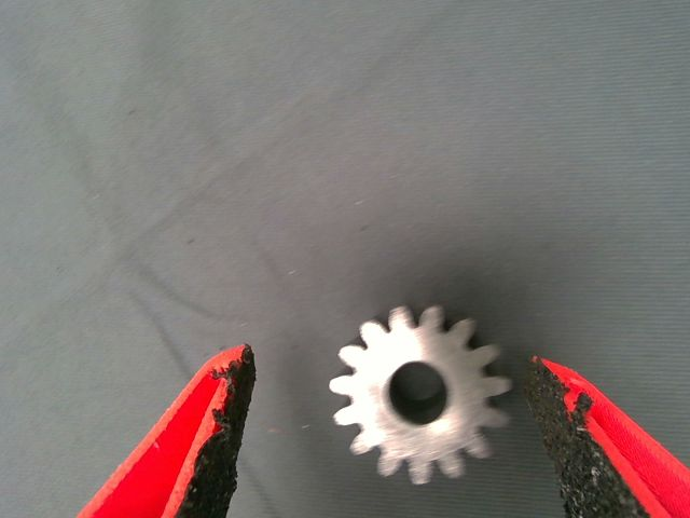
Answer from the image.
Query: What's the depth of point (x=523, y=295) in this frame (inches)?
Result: It's 4.7 inches away.
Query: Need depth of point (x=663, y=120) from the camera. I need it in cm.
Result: 11.8 centimeters.
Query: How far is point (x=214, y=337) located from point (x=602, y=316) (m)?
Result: They're about 0.115 meters apart.
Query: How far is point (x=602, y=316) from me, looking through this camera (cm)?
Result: Approximately 11.7 centimeters.
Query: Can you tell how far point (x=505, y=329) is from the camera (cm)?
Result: Point (x=505, y=329) sits about 12.0 centimeters away.
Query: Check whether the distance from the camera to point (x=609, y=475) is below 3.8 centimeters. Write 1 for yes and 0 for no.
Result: 0
